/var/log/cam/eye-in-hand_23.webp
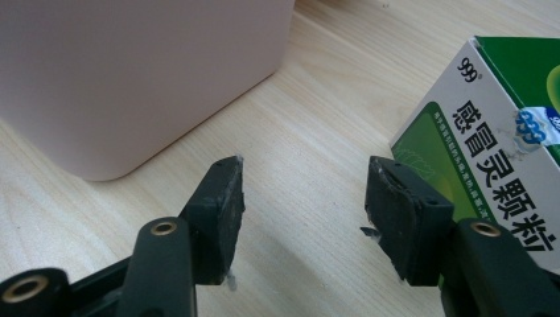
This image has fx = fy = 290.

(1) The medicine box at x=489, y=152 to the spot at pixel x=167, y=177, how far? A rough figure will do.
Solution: Approx. 14 cm.
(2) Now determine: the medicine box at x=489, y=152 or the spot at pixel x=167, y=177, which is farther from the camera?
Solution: The spot at pixel x=167, y=177.
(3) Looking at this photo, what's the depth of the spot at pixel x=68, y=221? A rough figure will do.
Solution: Approx. 13 cm.
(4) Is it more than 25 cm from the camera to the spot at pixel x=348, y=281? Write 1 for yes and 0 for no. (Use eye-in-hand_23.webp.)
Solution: 0
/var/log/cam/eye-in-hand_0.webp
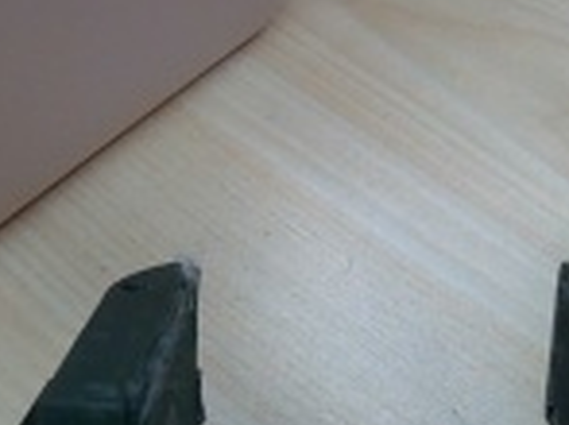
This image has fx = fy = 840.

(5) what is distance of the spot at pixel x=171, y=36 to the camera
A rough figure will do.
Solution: Approx. 17 cm.
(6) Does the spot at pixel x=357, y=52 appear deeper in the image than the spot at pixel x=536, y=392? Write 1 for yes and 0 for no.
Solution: 1
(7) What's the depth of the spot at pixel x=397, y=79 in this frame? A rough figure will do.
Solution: Approx. 19 cm.
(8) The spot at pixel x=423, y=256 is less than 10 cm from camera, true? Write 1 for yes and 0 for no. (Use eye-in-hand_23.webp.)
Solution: 1
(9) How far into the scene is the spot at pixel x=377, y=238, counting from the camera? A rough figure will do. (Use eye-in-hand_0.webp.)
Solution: Approx. 17 cm.
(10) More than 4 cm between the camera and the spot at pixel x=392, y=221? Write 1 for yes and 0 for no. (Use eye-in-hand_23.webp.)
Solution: 1
